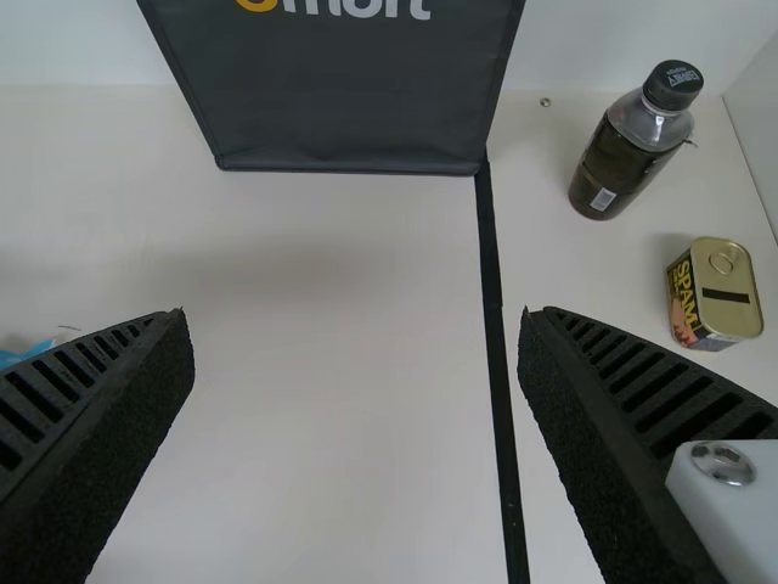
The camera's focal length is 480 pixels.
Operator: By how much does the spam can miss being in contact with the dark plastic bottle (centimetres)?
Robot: 6.8
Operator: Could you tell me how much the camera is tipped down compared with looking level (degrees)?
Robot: 65
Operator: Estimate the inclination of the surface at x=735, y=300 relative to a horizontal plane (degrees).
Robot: 0
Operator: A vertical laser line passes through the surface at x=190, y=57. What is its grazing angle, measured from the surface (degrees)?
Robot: 1
